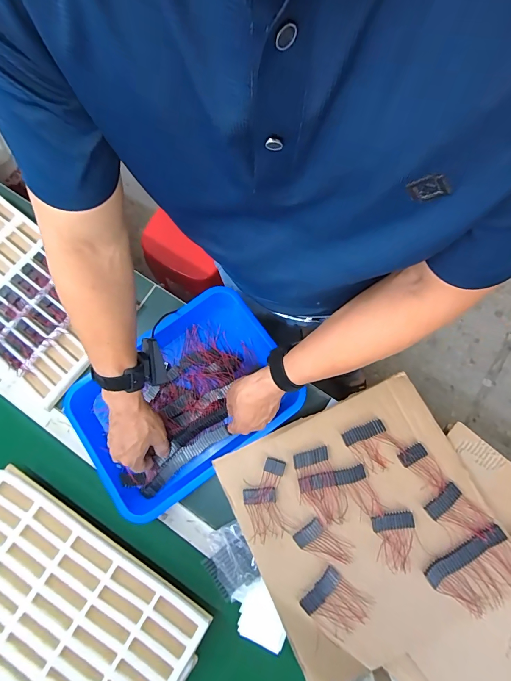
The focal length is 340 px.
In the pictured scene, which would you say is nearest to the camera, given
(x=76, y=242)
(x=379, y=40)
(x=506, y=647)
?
(x=379, y=40)

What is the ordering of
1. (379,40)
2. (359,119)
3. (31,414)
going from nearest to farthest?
(379,40), (359,119), (31,414)

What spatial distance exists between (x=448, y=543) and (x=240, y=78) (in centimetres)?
61.5

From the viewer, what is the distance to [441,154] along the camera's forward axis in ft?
0.60

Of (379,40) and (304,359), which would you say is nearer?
(379,40)

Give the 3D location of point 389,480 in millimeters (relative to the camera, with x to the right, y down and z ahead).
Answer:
(210, 220, 532)

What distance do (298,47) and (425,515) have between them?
0.59 meters

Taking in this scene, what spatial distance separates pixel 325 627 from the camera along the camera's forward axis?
0.49 m

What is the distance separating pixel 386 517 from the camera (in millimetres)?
517

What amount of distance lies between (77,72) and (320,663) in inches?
27.72

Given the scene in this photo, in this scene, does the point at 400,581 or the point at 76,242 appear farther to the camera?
the point at 400,581

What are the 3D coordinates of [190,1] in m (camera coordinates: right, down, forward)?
(-0.028, -0.146, 0.146)

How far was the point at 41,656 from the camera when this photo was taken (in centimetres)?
49.3

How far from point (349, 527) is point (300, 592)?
0.12 metres

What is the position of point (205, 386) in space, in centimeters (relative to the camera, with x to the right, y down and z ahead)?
(-8.9, 8.2, 60.7)

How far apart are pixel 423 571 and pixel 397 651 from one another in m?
0.11

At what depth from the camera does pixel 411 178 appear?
20.2cm

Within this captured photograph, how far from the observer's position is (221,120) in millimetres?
191

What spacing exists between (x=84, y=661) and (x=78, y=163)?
2.158 feet

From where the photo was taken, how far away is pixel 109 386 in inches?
17.64

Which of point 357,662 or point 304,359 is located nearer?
point 304,359

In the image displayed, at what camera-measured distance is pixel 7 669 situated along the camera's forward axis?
19.35 inches

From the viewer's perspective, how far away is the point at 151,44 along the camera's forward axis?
16.9 cm
